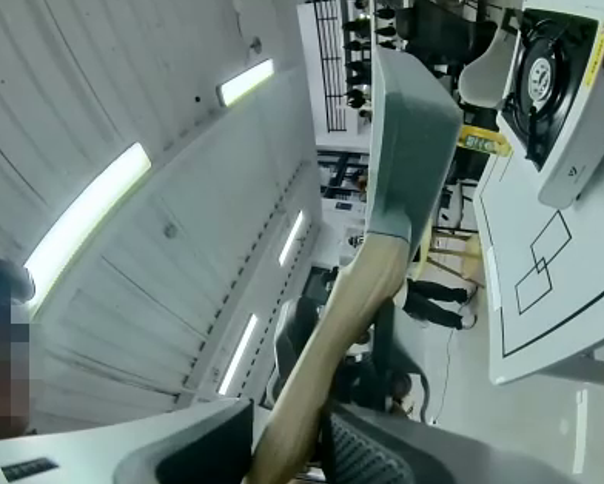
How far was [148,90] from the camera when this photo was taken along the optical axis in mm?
1568

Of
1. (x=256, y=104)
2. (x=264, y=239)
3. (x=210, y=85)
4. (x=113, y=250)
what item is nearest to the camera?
(x=113, y=250)

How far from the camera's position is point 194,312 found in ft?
8.010

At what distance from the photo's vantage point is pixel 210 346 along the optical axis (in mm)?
2587

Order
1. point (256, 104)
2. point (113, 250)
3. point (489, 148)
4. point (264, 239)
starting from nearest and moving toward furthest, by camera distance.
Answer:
point (489, 148)
point (113, 250)
point (256, 104)
point (264, 239)

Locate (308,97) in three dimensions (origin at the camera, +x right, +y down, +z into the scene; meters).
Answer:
(0.151, -2.846, 4.384)

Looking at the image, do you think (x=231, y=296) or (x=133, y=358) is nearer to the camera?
(x=133, y=358)

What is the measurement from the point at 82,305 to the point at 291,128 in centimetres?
403.7

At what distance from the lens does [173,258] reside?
209.3cm

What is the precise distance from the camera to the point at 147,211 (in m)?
1.769

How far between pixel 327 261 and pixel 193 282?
99.91 inches

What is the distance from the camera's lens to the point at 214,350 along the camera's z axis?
2555 millimetres

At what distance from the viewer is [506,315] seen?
365mm

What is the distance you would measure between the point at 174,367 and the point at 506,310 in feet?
9.322

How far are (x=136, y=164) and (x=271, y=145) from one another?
2.616 meters

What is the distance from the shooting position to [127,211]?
1413mm

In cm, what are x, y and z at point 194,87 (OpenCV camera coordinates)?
(-100.6, -155.4, 202.1)

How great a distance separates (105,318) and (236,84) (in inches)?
93.55

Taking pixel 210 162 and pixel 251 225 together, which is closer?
pixel 210 162

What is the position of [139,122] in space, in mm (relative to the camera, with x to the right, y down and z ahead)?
(-1246, -996, 1562)

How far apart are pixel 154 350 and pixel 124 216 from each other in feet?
4.477

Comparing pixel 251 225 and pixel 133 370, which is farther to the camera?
pixel 251 225

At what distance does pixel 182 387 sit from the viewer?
7.211 ft
